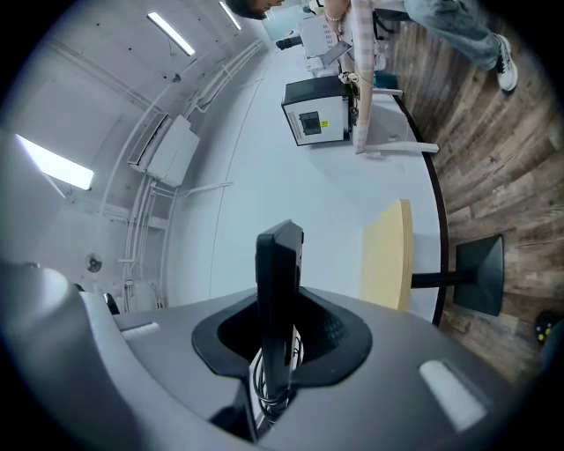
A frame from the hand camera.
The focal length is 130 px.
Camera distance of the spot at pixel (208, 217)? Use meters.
Roughly 0.538 m.
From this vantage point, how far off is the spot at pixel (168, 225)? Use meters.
Roughly 0.565 m.
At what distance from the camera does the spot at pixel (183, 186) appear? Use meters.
Roughly 0.560 m.
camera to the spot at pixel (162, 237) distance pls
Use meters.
Roughly 0.564 m.
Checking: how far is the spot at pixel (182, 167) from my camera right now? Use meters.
Roughly 0.542 m.
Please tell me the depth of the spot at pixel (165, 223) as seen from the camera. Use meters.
Roughly 0.558 m.
